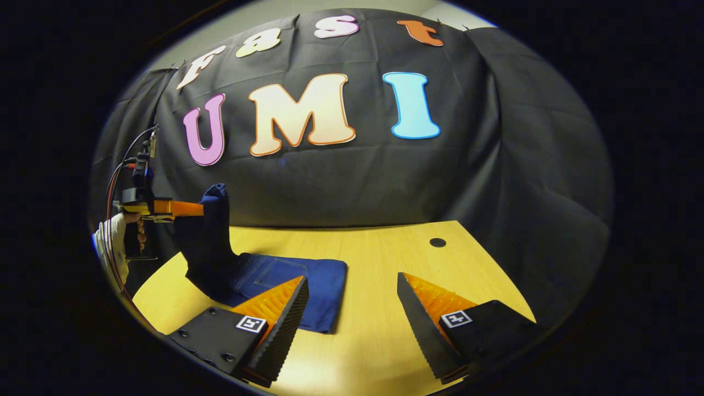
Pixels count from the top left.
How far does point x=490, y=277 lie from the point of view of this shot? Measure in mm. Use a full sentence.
Along the camera's viewing axis, point x=490, y=277 is 311 mm out.
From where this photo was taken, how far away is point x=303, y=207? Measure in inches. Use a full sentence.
In this image, the depth of point x=303, y=207 is roughly 25.0 in.
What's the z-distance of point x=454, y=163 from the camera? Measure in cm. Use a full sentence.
Relative to the camera, point x=454, y=163 sits at a depth of 54.9 cm.
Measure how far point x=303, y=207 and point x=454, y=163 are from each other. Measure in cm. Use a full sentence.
From point x=303, y=207 to point x=454, y=163 it is 58.0 cm.
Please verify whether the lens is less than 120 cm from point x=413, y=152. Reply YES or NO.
YES
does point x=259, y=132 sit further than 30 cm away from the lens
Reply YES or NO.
YES
